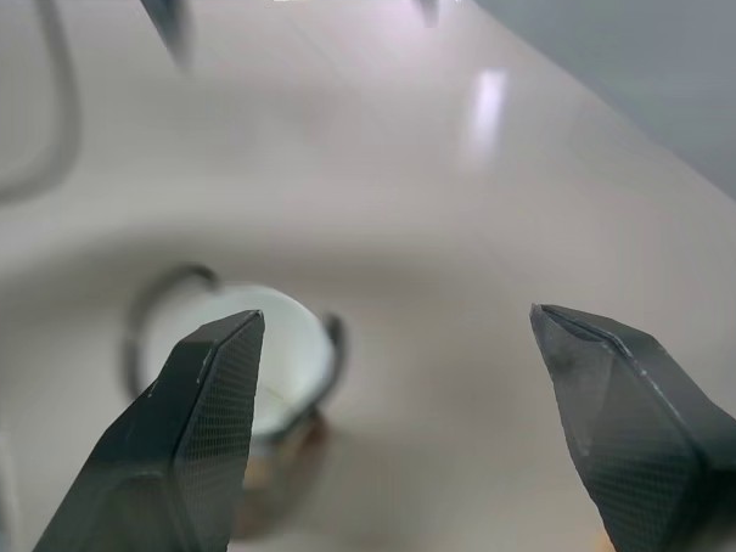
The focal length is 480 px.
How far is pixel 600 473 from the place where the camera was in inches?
3.02

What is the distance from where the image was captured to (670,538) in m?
0.063

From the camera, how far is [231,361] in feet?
0.263

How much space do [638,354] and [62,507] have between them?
0.080 metres

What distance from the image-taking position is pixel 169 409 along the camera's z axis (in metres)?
0.064

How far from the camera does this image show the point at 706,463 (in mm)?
58

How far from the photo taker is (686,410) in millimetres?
63

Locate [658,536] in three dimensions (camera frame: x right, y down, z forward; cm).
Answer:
(3.9, 3.5, 6.5)

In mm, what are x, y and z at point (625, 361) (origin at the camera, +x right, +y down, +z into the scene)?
(38, 13, 72)

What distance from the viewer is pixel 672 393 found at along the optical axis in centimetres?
6.6

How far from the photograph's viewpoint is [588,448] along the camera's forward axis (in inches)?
3.16

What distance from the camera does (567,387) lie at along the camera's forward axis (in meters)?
0.088

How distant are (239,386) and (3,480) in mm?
253

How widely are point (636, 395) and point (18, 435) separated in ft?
1.029

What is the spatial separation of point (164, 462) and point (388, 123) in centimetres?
52.0

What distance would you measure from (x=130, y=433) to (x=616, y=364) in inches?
2.74

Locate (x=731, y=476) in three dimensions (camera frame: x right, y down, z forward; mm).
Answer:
(43, 24, 57)
